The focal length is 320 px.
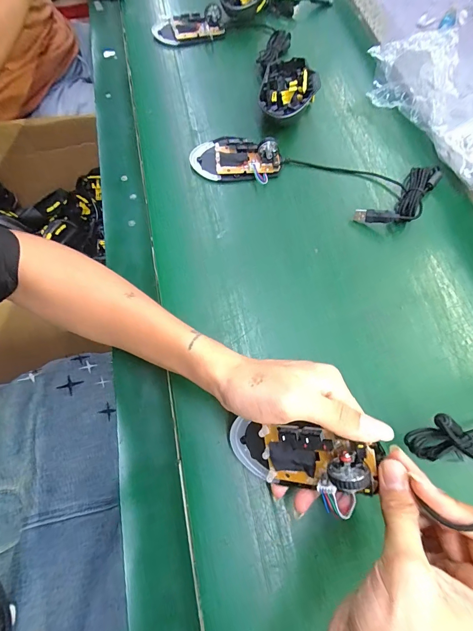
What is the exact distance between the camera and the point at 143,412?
0.291 m

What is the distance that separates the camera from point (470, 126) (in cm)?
39.0

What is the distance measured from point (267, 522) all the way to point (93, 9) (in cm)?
74.8

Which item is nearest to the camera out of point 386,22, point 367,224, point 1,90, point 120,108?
point 367,224

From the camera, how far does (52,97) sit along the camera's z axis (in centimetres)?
67.3

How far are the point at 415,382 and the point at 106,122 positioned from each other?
1.656ft

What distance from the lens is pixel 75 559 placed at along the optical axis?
31.0cm

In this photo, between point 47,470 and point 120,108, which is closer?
point 47,470

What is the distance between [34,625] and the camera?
0.278 metres

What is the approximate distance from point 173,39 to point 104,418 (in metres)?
0.556

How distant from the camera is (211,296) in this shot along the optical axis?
337 mm

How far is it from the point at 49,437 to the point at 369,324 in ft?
1.187

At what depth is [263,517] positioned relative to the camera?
262 mm

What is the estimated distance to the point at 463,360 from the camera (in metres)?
0.320

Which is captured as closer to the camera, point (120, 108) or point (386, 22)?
point (120, 108)

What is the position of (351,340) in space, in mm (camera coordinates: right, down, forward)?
(117, 25, 324)

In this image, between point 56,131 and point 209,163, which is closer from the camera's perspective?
point 209,163

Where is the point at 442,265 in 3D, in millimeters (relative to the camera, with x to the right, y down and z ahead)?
(232, -56, 361)

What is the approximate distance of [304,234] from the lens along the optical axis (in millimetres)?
370

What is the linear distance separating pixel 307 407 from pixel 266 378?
0.033m

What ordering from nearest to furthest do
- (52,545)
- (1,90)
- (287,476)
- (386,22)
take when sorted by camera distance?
1. (287,476)
2. (52,545)
3. (386,22)
4. (1,90)

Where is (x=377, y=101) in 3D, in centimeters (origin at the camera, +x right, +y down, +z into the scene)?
(20.0, -30.3, 45.2)

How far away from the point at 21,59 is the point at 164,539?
0.815 m
